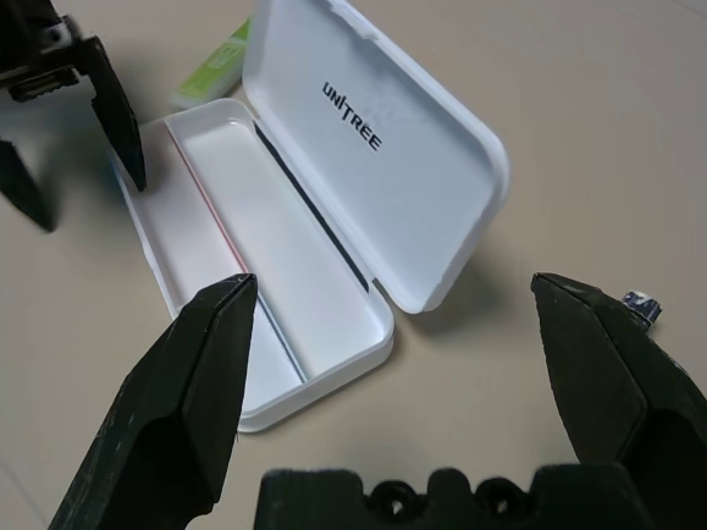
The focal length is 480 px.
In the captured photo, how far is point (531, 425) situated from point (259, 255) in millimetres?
148

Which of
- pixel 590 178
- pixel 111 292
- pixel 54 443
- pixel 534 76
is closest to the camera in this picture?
pixel 54 443

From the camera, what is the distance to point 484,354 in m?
0.219

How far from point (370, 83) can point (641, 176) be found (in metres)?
0.184

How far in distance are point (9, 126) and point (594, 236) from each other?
361 millimetres

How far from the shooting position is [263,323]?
222 mm

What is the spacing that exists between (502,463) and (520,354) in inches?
1.96

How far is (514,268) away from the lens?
24.6 cm

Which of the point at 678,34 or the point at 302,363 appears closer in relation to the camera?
the point at 302,363

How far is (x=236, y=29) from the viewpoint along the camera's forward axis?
0.374 meters

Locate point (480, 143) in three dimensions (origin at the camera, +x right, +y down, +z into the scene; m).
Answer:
(0.041, -0.039, 0.154)

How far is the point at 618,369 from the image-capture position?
3.27 inches

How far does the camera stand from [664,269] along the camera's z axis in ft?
0.805

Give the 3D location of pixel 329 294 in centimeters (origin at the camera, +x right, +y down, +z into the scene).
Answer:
(-1.2, 1.4, 23.0)

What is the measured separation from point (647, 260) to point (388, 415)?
0.525 ft

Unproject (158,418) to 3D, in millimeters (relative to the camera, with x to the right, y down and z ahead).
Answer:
(-31, 24, 76)

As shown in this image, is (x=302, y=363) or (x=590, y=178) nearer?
(x=302, y=363)

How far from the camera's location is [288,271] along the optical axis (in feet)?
0.777

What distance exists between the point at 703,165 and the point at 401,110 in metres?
0.218

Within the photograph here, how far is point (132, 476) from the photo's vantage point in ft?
0.231

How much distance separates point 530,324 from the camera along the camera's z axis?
0.746 ft

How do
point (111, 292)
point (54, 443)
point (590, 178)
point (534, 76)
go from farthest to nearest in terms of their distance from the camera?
1. point (534, 76)
2. point (590, 178)
3. point (111, 292)
4. point (54, 443)
